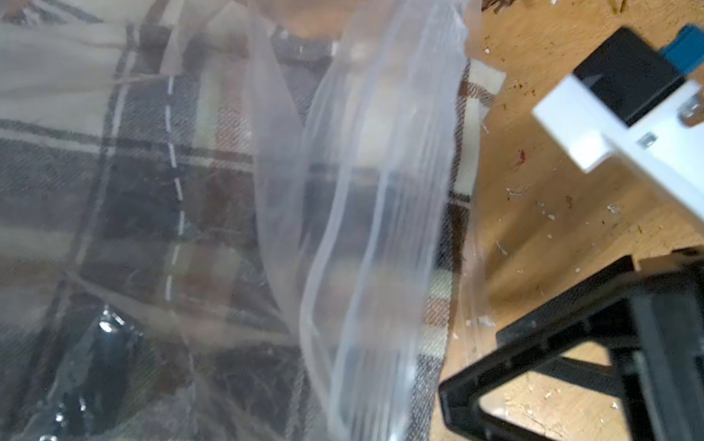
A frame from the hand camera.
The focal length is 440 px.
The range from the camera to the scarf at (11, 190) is 22.0 cm.
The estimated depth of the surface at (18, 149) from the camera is 22.3 cm.
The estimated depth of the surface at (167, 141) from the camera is 23.5 cm.
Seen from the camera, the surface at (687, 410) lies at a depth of 12.4 cm.
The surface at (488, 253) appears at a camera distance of 29.6 cm.
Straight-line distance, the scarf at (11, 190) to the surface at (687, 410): 28.4 cm.
